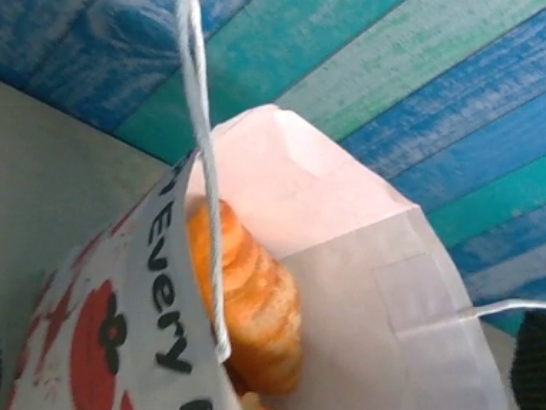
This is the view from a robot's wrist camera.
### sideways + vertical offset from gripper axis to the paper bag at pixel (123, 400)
Move the gripper 4.9 cm left and 10.6 cm down.

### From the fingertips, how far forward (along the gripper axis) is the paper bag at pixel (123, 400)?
Roughly 7.2 cm ahead of the tips.

